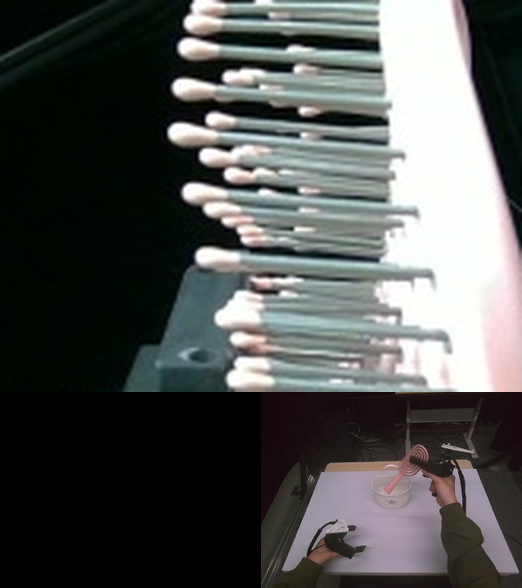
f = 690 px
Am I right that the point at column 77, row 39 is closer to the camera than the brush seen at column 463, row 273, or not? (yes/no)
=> No
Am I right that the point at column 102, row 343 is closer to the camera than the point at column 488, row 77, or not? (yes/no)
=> Yes
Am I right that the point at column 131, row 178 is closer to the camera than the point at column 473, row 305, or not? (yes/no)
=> No
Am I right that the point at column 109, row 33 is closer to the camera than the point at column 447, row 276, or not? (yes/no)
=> No
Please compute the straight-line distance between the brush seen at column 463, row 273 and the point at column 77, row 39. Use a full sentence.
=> Going straight from the brush seen at column 463, row 273 to the point at column 77, row 39 covers 1.018 m.
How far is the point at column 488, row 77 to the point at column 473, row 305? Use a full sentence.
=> Going straight from the point at column 488, row 77 to the point at column 473, row 305 covers 1.288 m.
